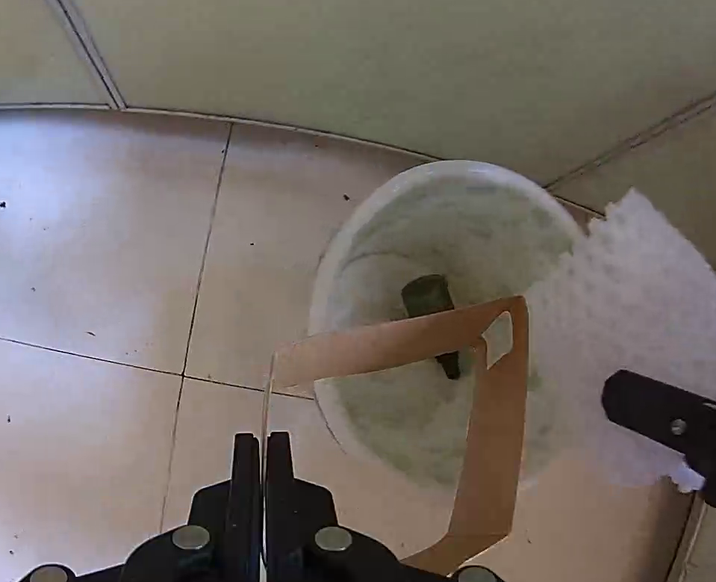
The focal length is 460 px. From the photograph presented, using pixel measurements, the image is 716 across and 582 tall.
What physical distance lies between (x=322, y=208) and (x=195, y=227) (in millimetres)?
100

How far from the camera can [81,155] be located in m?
0.32

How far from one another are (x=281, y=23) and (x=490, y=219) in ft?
0.55

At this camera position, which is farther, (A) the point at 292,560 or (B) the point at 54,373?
(B) the point at 54,373

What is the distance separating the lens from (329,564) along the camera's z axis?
0.07 metres

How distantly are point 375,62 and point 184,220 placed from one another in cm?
18.7

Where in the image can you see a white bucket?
[342,270]

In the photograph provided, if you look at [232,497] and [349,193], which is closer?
[232,497]

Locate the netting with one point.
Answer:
(644, 329)

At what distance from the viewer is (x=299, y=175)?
1.171ft

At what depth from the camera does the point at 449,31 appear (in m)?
0.21

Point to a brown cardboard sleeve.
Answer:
(487, 419)

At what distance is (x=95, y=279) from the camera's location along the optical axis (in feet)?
1.04

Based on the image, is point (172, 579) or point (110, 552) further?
point (110, 552)

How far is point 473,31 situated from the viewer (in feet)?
0.68

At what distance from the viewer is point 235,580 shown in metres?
0.06

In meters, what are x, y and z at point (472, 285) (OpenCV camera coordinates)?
(0.085, -0.005, 0.334)

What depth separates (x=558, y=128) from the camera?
0.931ft

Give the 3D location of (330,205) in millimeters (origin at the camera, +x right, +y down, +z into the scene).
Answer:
(-21, -68, 362)

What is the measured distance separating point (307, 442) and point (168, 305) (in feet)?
0.50
